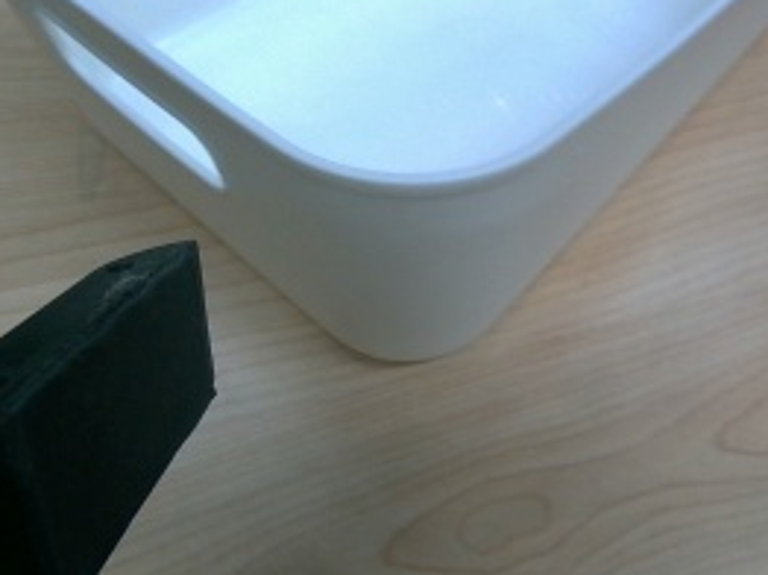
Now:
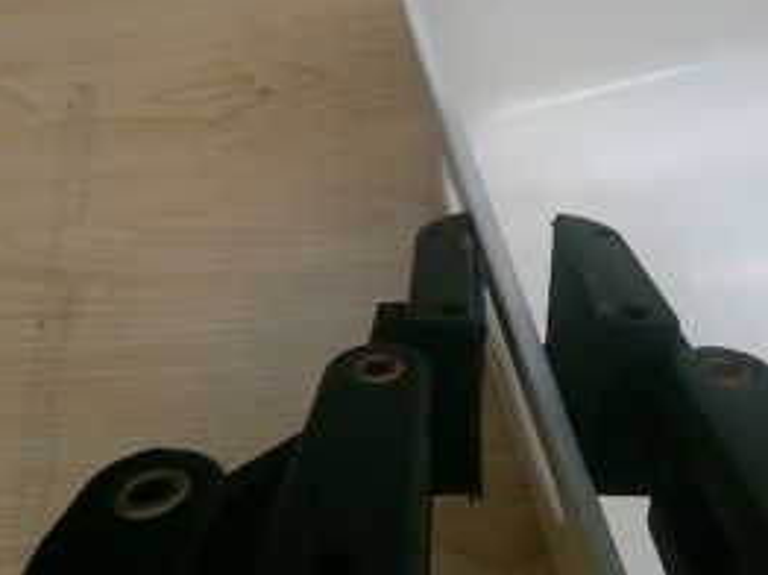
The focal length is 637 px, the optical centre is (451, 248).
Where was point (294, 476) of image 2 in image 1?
on the gripper
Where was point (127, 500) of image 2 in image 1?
on the gripper
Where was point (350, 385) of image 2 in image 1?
on the gripper
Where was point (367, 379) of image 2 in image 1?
on the gripper
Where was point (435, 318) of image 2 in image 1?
on the gripper
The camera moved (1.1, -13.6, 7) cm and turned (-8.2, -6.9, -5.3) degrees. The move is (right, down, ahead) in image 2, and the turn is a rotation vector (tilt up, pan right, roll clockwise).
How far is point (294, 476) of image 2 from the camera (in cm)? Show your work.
In image 1: it moves with the camera, so can't triangulate
Depth ~ 5.7 cm
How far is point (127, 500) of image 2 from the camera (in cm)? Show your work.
In image 1: it moves with the camera, so can't triangulate
Depth ~ 5.8 cm
